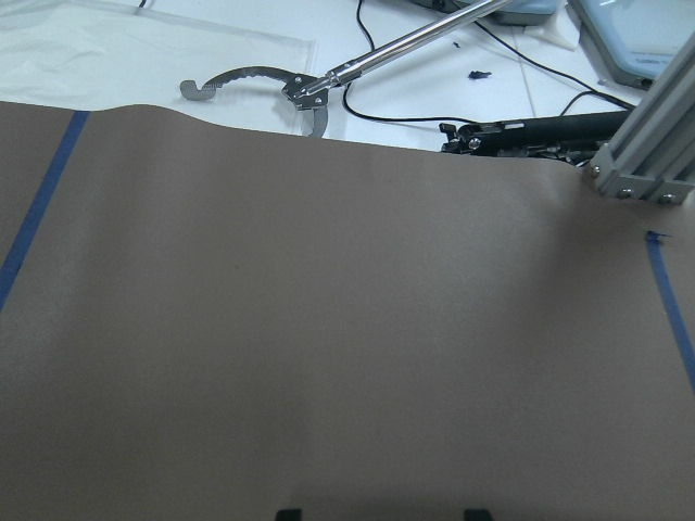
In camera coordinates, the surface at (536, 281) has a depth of thirty-two centimetres.
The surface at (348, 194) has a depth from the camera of thirty-four centimetres.
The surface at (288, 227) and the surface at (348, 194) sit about five centimetres from each other.
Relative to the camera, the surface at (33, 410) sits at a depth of twenty-four centimetres.
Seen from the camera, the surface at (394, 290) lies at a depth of thirty-one centimetres.
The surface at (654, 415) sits twenty-eight centimetres from the camera.
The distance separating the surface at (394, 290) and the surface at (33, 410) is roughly twenty centimetres.
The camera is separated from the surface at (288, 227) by thirty-two centimetres.
